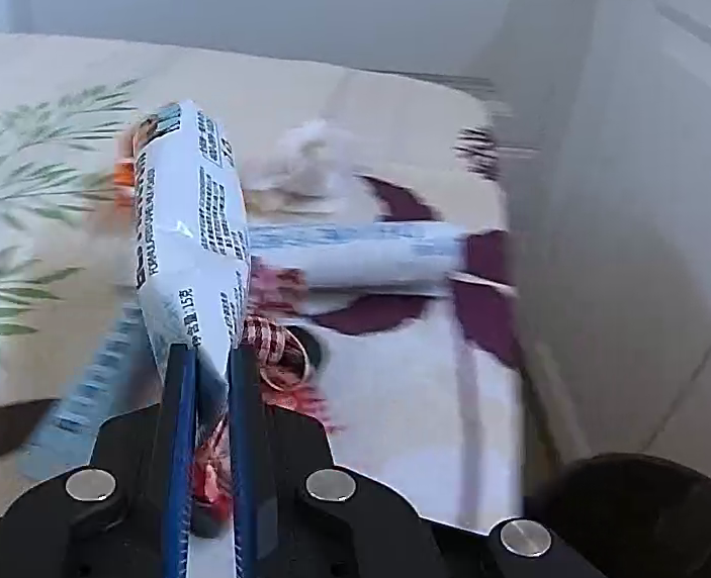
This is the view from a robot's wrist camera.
Input: From this vantage point, how far off is the point at (573,518)? Answer in inches.
Output: Maybe 16.8 in.
Input: From this vantage point, how far off is the point at (560,452)? Answer in inches.
Output: Maybe 33.5 in.
Input: From this vantage point, how far off is the point at (279,517)? Answer in inches.
Output: Maybe 3.1 in.
Input: From this vantage point, how far off is the point at (338,102)? Answer in inches.
Output: Maybe 15.8 in.
Input: From this vantage point, how far off is the point at (221,567)? Answer in inches.
Output: Maybe 6.2 in.
Input: From this vantage point, how far off is the point at (570,95)? Answer in inches.
Output: Maybe 31.7 in.
Input: Give the depth of the point at (390,167) relative to the camera. Answer in inches.
Output: Maybe 13.4 in.
